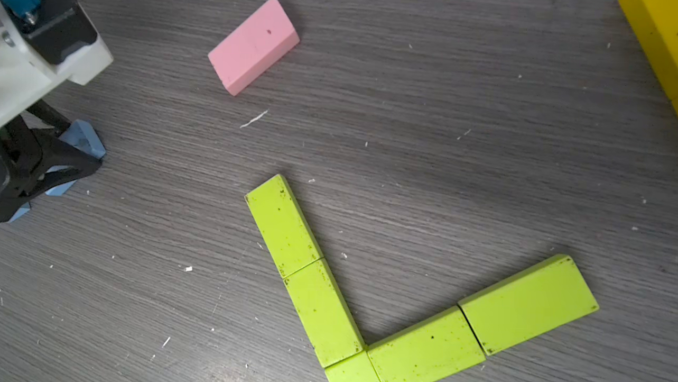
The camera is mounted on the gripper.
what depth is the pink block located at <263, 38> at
The range from the camera to the pink block located at <263, 38> is 0.242 m.
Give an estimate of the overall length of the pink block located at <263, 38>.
Lengthwise, the pink block located at <263, 38> comes in at around 0.059 m.
